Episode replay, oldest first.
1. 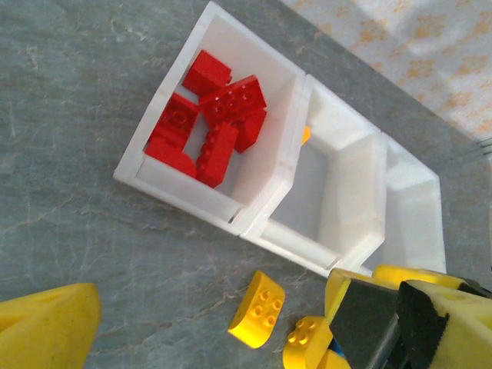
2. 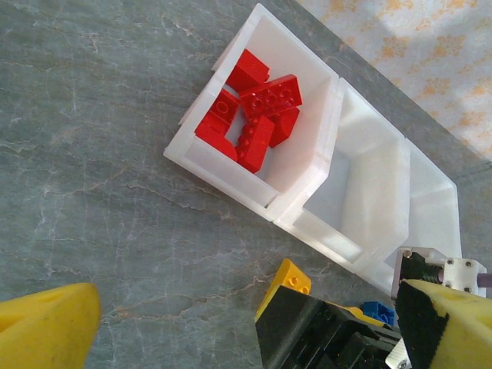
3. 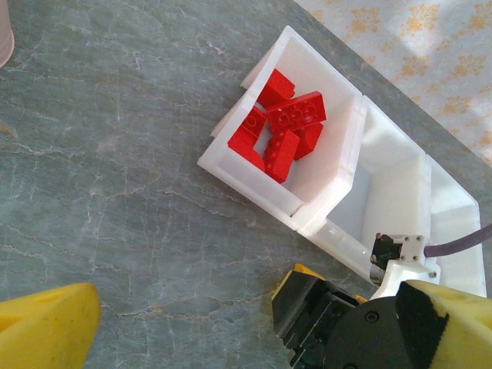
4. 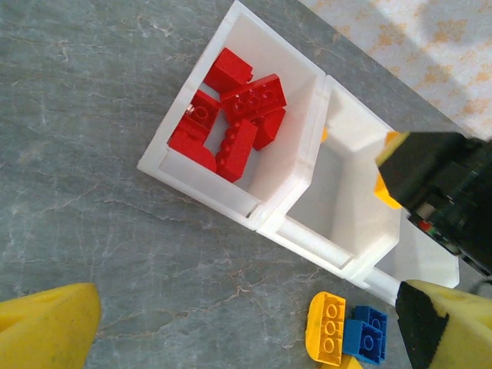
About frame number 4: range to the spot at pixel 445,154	20.1 cm
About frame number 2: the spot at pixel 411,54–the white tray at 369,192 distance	38.0 cm
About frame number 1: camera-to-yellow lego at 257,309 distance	27.2 cm
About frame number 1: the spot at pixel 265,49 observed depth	30.2 cm
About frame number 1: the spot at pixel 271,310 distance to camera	28.0 cm
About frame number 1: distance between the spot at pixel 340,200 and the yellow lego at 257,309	16.2 cm
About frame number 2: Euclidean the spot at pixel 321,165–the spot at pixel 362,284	18.8 cm
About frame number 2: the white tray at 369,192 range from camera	36.8 cm
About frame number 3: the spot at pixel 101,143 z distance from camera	25.9 cm
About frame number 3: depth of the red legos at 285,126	35.0 cm
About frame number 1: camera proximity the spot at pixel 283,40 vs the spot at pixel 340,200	The spot at pixel 340,200
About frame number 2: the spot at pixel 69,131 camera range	24.3 cm
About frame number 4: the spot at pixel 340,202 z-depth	38.0 cm
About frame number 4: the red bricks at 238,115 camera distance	32.0 cm
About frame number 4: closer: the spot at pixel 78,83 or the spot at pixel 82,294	The spot at pixel 82,294
